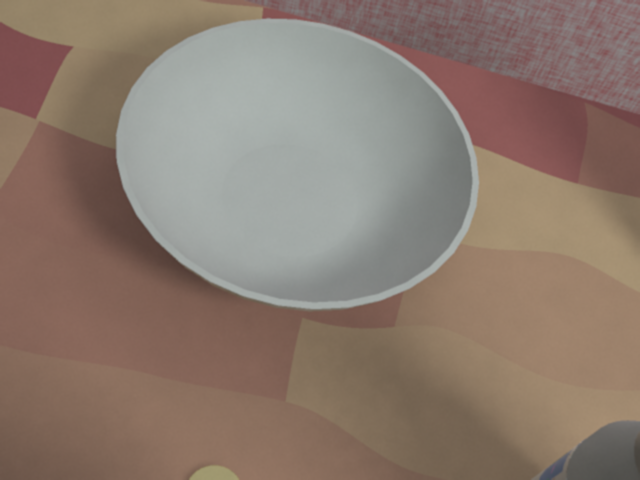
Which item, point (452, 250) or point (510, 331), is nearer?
point (452, 250)

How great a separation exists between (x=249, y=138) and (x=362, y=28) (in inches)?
10.79

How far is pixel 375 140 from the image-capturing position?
1.379 ft

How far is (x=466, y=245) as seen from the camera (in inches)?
16.11

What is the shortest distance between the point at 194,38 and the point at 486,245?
177mm

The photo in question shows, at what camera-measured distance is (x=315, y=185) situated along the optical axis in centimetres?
40.8

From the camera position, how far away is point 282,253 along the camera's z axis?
383mm

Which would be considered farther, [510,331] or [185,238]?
[510,331]

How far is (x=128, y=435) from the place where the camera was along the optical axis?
328mm

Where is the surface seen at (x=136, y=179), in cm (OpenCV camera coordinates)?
(-8.0, -2.6, 35.5)

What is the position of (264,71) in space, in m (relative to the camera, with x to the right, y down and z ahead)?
(-0.028, -0.086, 0.418)

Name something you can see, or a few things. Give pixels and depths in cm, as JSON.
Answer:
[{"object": "bowl", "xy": [297, 164], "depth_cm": 41.3}]

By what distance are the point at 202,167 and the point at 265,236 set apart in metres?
0.05

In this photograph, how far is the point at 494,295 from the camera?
1.299ft

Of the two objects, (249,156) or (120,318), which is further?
(249,156)

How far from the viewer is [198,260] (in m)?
0.35

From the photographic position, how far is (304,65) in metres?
0.42

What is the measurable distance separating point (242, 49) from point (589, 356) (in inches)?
8.91
